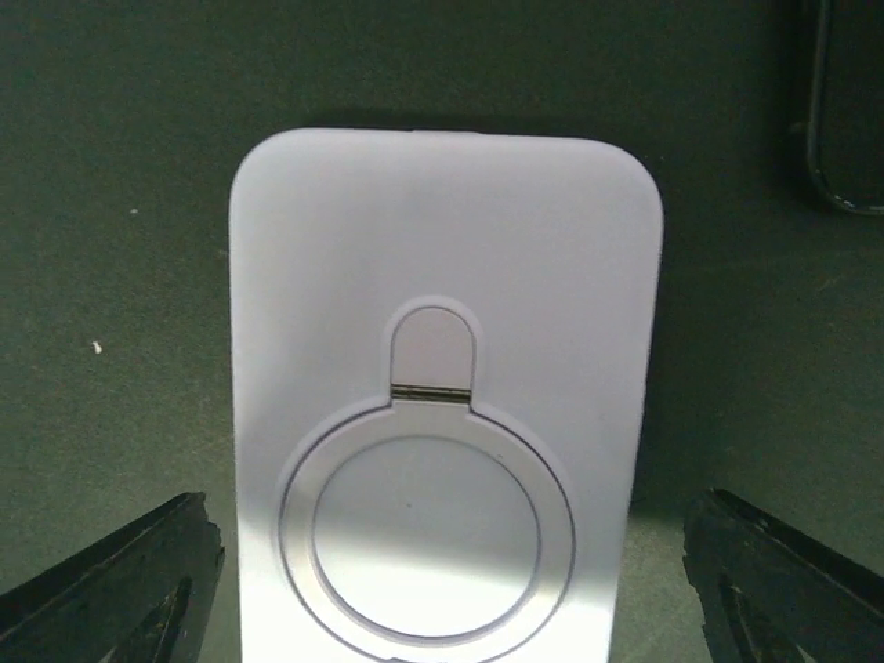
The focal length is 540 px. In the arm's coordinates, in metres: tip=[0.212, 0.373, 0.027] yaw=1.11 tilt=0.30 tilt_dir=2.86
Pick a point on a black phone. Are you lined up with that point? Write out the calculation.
Black phone: at (839, 123)
Going straight down, the gripper lands at: (454, 501)
Offset right in the image ≈ 0.069 m
Offset up in the image ≈ 0.069 m
Image right, in the arm's axes = (cos(yaw), sin(yaw)) = (cos(1.11), sin(1.11)) = (0.445, 0.896)
Image up, in the arm's axes = (-sin(yaw), cos(yaw)) = (-0.896, 0.445)
Move = offset right × image right + offset up × image up = 0.069 × (0.445, 0.896) + 0.069 × (-0.896, 0.445) = (-0.031, 0.093) m
Target = tip + move = (0.212, 0.373) + (-0.031, 0.093) = (0.181, 0.466) m
Distance to move = √((-0.031)² + 0.093²) = 0.098 m
Lined up (within 0.02 m)? 0.098 ≥ 0.02, so no
